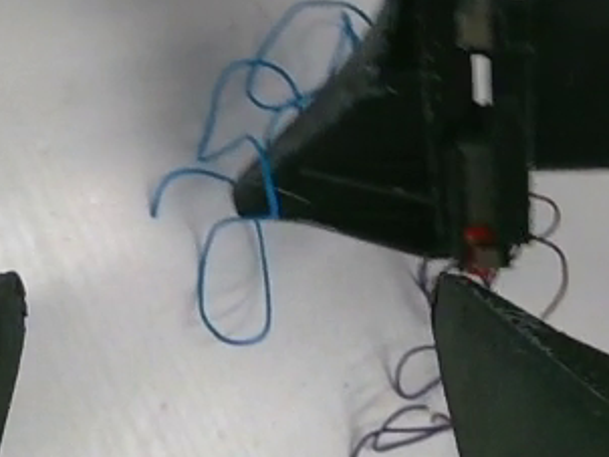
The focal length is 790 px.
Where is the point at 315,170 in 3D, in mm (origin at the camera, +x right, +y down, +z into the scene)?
(3, -19, 253)

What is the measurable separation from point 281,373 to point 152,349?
5.8cm

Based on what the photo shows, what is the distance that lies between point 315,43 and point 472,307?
9.22 inches

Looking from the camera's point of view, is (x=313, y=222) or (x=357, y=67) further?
(x=313, y=222)

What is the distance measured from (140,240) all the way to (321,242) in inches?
3.22

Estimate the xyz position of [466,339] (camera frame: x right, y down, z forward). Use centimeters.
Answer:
(2.7, 1.8, 13.6)

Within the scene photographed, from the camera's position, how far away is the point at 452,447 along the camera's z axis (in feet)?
1.226

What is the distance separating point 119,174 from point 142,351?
68mm

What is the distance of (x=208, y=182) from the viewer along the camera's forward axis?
0.317m

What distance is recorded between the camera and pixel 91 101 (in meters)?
0.293

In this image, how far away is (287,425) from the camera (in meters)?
0.330

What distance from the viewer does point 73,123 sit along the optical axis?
11.38 inches

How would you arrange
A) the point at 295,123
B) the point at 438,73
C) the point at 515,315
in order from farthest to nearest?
the point at 295,123 > the point at 438,73 > the point at 515,315

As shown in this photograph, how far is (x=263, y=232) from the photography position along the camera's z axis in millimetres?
328

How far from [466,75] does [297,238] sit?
146 mm

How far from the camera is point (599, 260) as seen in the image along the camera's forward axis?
16.97 inches

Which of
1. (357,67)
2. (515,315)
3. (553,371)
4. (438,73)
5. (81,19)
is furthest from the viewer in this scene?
(81,19)

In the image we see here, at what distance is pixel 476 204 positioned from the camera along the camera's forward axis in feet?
0.723

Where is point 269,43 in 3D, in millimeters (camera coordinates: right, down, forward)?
(-15, -79, 335)

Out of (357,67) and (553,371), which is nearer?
(553,371)

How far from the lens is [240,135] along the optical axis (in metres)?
0.325

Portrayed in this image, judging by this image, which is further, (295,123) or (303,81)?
(303,81)

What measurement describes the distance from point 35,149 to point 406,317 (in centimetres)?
18.0
